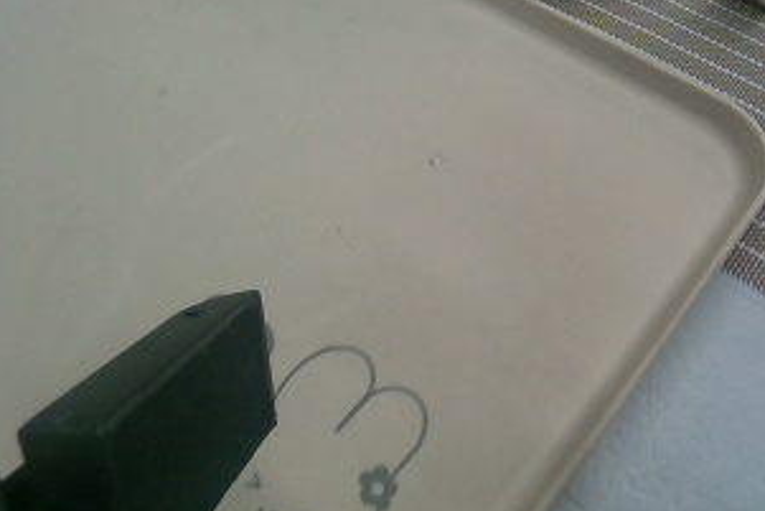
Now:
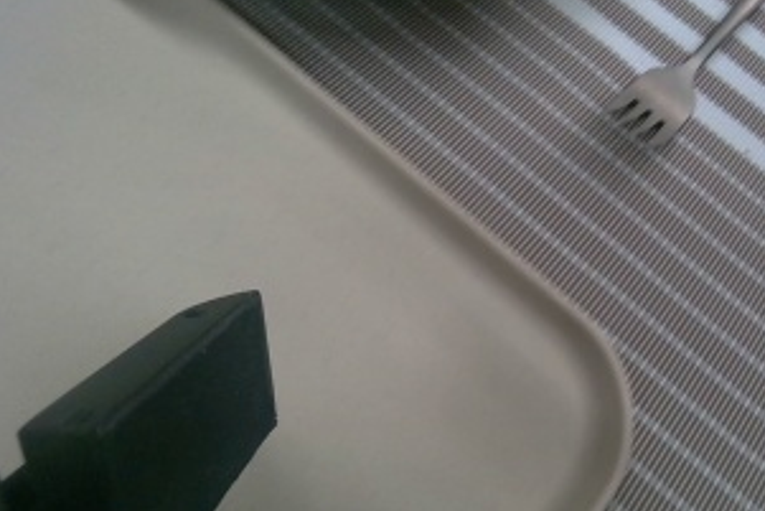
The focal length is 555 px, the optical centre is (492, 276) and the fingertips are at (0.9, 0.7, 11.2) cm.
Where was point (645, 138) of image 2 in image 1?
[746, 12]
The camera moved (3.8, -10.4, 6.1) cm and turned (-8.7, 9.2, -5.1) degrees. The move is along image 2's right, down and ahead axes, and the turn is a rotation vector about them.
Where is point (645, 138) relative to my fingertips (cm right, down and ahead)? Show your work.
Same point in image 1: (746, 12)
Lens distortion: small
With the camera's turn undone = (746, 12) rotated by (8.7, -9.2, 5.1) degrees = (687, -58)
Shift in y = -58 - 138 = -196 px
Pixels from centre = -58 - 276 = -334 px
Depth = (focal length · move down - pixels from centre · move ahead) / shift = (555 · (-10.4) - (-334) · 6.1) / (-196) = (-5772 - (-2037.4)) / (-196) = -3734.6 / (-196) = 19.1 cm
Right of the camera = (x - centre x) · depth / focal length = (645 - 492) · 19.1 / 555 = 5.3 cm
Down from the camera = (y - centre y) · depth / focal length = (138 - 276) · 19.1 / 555 = -4.7 cm
Offset = (right, down, depth) - fingertips = (5.3, -4.7, 19.1) - (0.9, 0.7, 11.2) = (4.4, -5.4, 7.9) cm
Is that point where the fingertips would close? no
